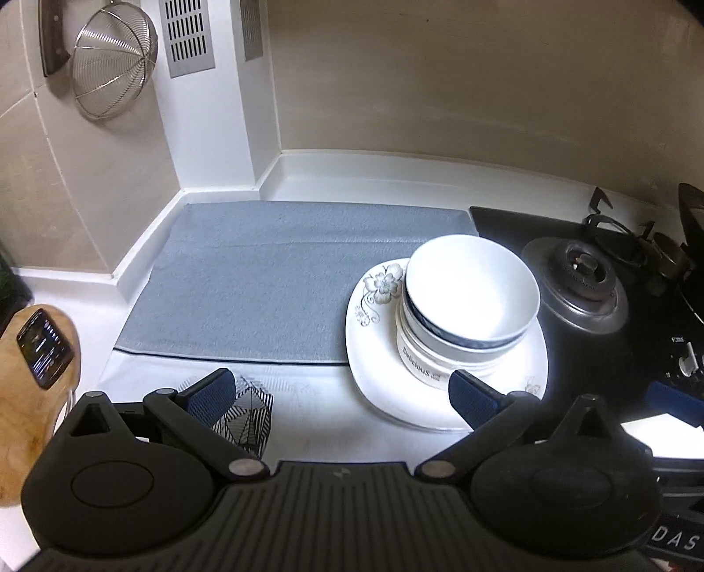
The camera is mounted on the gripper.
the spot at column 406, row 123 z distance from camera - 50.8 cm
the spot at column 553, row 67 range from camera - 38.7 cm
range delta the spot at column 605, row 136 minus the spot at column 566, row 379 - 17.5 cm
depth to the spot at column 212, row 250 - 41.7 cm
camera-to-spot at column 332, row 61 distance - 42.1 cm
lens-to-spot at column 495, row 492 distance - 5.1 cm
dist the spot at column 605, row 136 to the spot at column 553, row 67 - 19.5 cm
